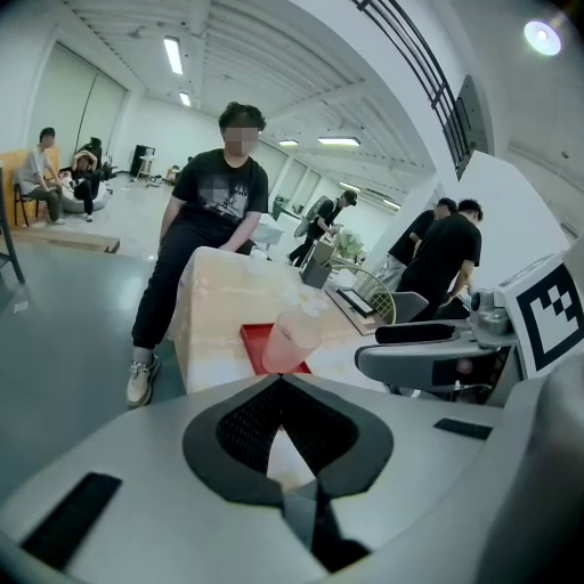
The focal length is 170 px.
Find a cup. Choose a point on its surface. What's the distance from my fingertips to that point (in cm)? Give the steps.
Where the fingertips would meet: at (290, 370), depth: about 11.0 cm
Cup: at (283, 351), depth: about 24.8 cm
Ahead = object depth - fingertip depth = 24.8 - 11.0 = 13.8 cm
Right of the fingertips: about -0.2 cm
Down from the fingertips: about 3.7 cm
Straight-line distance = sqrt(ahead^2 + right^2 + down^2) = sqrt(13.8^2 + (-0.2)^2 + 3.7^2) = 14.3 cm
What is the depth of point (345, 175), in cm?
480.5
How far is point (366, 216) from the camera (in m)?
4.892
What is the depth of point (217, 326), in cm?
31.3
